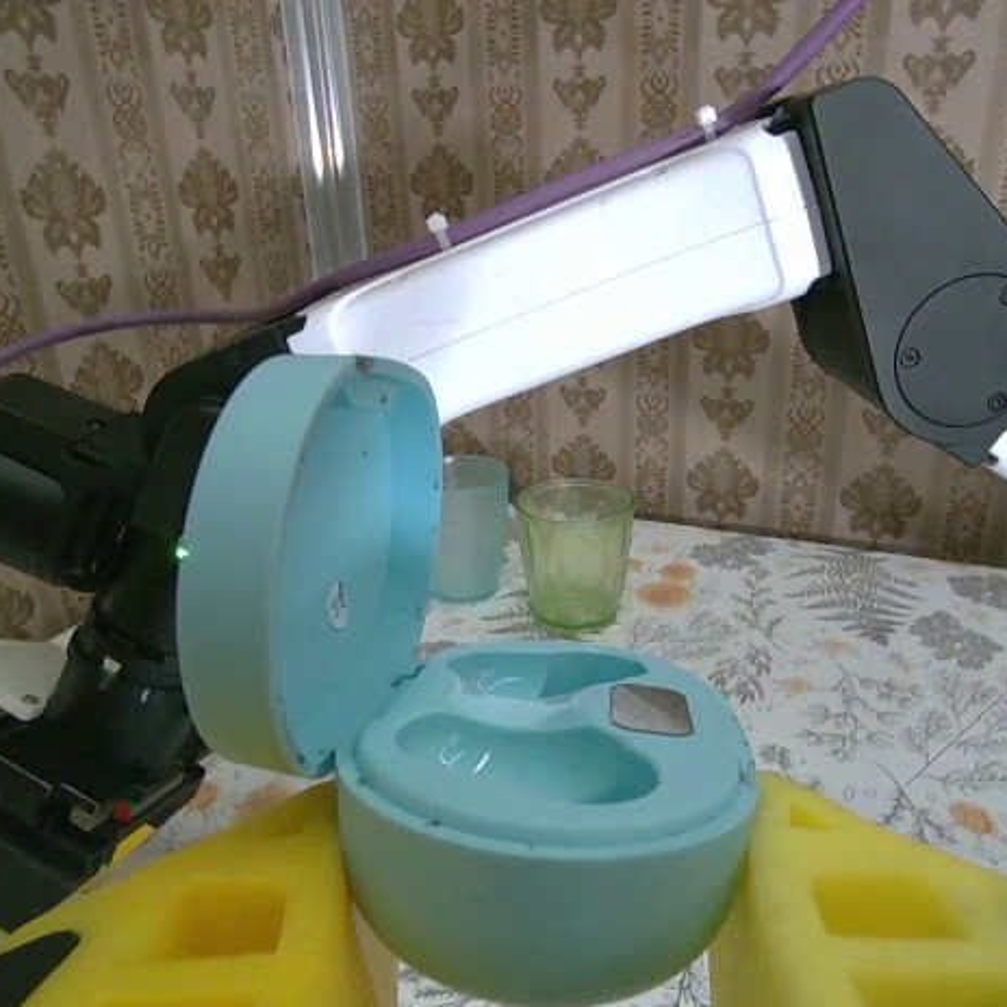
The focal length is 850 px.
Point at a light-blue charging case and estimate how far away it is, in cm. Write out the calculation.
Location: (545, 801)
Endpoints: (206, 452), (687, 961)
Size in the image = sqrt((687 - 206)**2 + (961 - 452)**2) = 700 px
True size ~ 5.8 cm
Distance = focal length * true size / size in the image = 850 * 5.8 / 700 = 7.0 cm
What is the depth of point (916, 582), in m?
0.653
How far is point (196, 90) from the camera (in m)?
0.693
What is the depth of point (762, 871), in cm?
6.8
